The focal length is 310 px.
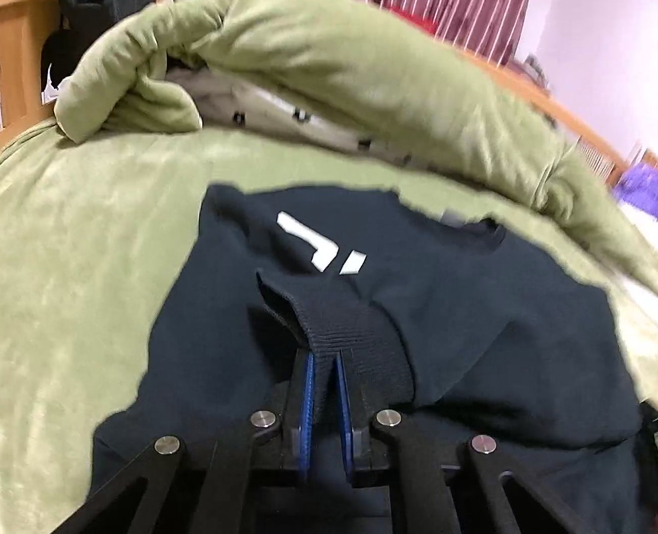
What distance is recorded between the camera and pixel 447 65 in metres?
0.384

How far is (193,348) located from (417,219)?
269 millimetres

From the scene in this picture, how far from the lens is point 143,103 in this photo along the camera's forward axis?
0.378 metres

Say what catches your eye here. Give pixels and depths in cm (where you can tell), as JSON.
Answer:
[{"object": "dark sweatshirt", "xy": [478, 323], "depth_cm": 18.8}, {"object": "green bedcover", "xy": [35, 292]}, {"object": "rolled green quilt", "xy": [327, 61], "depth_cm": 34.5}, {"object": "purple toy", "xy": [644, 192]}]

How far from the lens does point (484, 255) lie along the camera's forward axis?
31.2 cm

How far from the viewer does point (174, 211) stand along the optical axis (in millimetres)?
274

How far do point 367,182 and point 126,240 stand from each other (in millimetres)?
295

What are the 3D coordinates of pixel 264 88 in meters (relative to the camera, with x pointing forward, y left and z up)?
(0.393, 0.093, 0.263)

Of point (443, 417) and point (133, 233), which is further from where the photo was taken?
point (133, 233)

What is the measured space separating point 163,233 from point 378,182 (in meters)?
0.279

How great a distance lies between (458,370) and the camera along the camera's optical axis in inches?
6.24

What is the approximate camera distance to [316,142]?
44.8 centimetres

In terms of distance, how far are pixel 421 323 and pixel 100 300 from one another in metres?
0.226

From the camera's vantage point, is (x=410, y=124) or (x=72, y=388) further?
(x=410, y=124)

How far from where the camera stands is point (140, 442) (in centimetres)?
10.2

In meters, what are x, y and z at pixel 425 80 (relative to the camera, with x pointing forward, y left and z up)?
(0.368, -0.138, 0.266)

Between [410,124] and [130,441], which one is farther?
[410,124]

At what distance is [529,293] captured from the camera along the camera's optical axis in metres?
0.279
